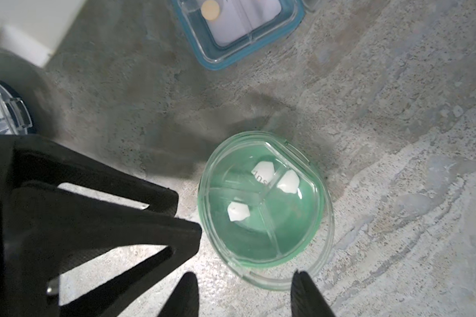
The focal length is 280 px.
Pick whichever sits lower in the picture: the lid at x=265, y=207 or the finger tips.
the finger tips
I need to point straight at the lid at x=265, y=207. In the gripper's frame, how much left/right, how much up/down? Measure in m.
right: 0.016 m; down: 0.029 m
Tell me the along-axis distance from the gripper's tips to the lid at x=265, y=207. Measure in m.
0.072 m
